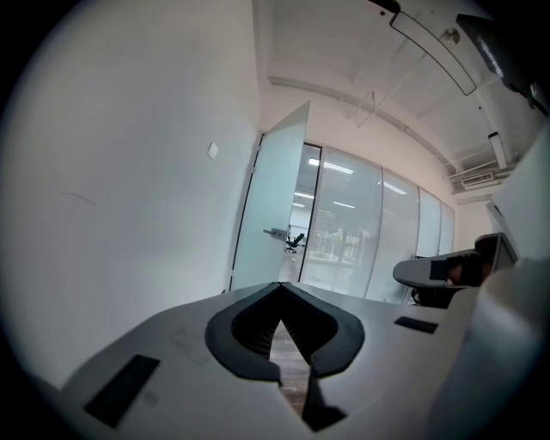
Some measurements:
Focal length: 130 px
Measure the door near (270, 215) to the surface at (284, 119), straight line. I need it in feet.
3.8 feet.
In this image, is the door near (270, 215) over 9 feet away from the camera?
No.
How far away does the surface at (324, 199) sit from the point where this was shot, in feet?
5.6 feet.
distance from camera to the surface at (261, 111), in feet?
5.0 feet.
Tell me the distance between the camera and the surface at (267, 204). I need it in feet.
4.0 feet.
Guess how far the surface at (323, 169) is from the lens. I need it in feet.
5.7 feet.
